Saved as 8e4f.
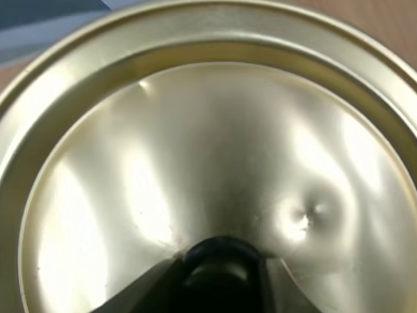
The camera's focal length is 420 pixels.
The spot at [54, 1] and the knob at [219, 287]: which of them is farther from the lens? Between the spot at [54, 1] and the knob at [219, 287], the more distant from the lens is the spot at [54, 1].
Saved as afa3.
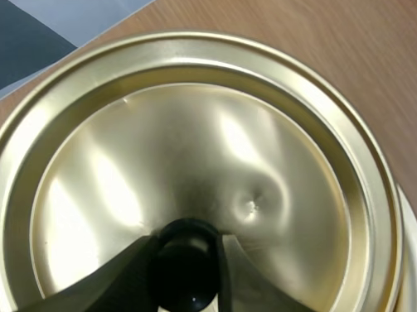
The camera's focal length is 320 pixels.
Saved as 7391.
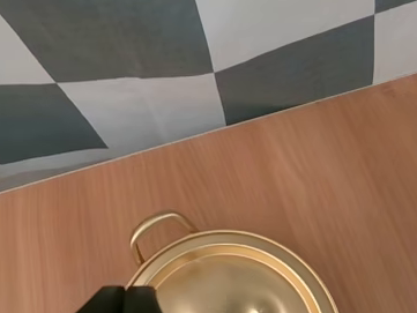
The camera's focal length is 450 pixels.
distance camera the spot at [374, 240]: The depth of the spot at [374, 240] is 407mm.
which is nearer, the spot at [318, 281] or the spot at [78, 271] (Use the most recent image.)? Between the spot at [318, 281] and the spot at [78, 271], the one that comes first in depth is the spot at [318, 281].
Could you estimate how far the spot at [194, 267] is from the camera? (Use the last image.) In camera coordinates, the spot at [194, 267] has a depth of 352mm.
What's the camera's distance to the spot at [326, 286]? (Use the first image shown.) Measured from the camera, the spot at [326, 286] is 151mm away.
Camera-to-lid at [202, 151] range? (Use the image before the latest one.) The camera's distance to the lid at [202, 151] comes out to 152mm.
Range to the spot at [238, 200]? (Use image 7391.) The spot at [238, 200] has a depth from the camera of 446mm.
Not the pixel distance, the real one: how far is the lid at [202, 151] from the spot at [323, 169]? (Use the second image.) distance from the lid at [202, 151] to the spot at [323, 169] is roughly 56mm
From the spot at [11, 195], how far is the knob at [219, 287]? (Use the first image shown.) Straight-line distance, the spot at [11, 195] to the knob at [219, 287]: 91mm.
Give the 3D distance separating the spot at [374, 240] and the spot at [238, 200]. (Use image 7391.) From the spot at [374, 240] to the spot at [238, 200] it is 129mm.
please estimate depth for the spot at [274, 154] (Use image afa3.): From where the picture was taken, the spot at [274, 154] is about 149mm away.
